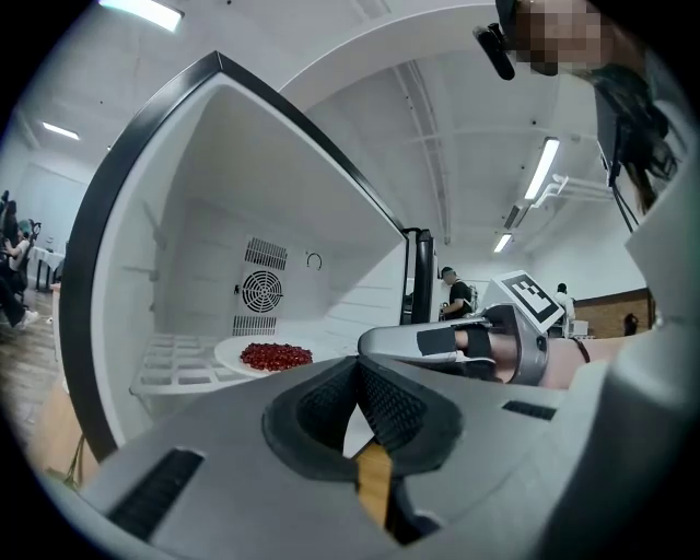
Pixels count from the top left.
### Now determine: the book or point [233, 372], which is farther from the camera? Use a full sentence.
I can't spot any book.

### From where this photo was taken, how far away is point [334, 158]? (in cm) Roughly is fine. Use a full sentence.
Point [334, 158] appears at a camera distance of 15 cm.

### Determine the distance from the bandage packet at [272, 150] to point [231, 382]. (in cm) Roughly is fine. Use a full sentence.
There isn't a bandage packet in this view.

### Say the depth of point [412, 291]. (in cm) Roughly is fine. Use a full sentence.
Relative to the camera, point [412, 291] sits at a depth of 33 cm.

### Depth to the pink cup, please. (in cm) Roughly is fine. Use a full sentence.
I don't see any pink cup in this image.

### Find a fan grille. Give the pixel, then the depth in cm.
[263, 292], 29 cm

